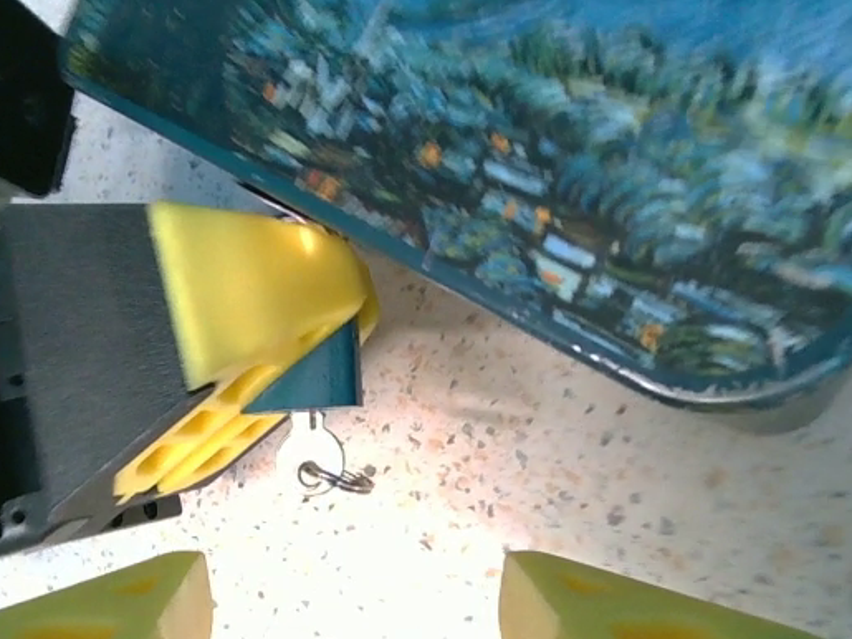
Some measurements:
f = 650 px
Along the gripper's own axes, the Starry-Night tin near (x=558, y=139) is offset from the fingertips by 2.5 centimeters to the right, 6.0 centimeters up and 1.4 centimeters forward.
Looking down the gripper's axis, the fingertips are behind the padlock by 4.2 centimeters.
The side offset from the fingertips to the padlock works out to 0.4 centimeters to the left.
